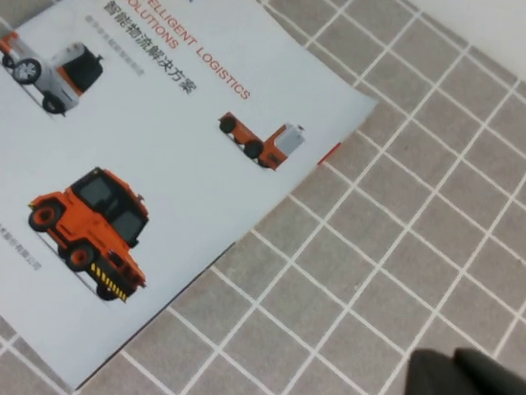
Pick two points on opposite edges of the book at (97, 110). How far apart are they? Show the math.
True size ≈ 20.9 cm
Edge pixels: (21, 26), (224, 249)
Apparent size = √((224 − 21)² + (249 − 26)²) = 302 px
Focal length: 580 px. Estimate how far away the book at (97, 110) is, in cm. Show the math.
Distance from the camera = focal length × true size / apparent size = 580 × 20.9 / 302 = 40.1 cm
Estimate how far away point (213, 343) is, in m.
0.359
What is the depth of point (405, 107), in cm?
44.3
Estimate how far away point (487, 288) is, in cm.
40.6
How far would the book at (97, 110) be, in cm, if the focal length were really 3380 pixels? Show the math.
Distance from the camera = focal length × true size / apparent size = 3380 × 20.9 / 302 = 233.9 cm
